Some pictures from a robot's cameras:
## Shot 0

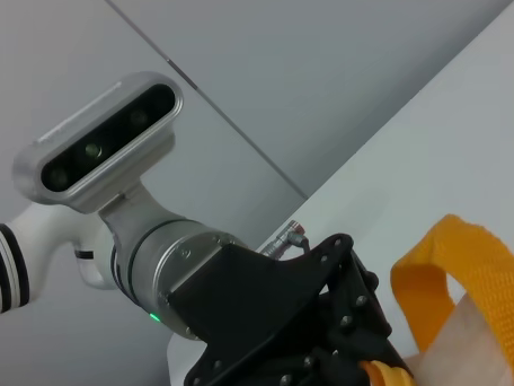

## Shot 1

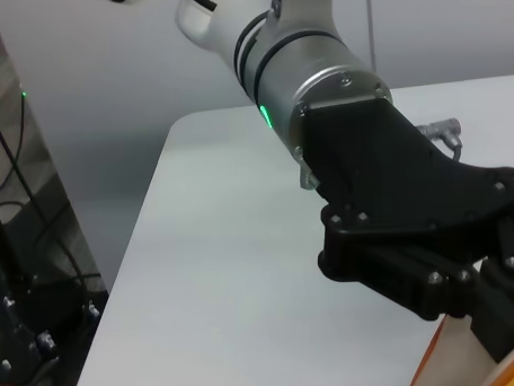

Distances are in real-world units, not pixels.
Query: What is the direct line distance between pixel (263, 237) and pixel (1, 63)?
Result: 2850 mm
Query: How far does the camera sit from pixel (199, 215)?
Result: 612 mm
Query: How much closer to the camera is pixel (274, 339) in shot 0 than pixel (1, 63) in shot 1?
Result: 2877 mm
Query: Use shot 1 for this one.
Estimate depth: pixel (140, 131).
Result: 863 mm
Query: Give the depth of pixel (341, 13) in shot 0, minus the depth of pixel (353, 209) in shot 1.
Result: 563 mm
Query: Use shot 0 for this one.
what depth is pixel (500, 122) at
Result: 620 mm
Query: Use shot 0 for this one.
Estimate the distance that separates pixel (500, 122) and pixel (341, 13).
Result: 246 mm
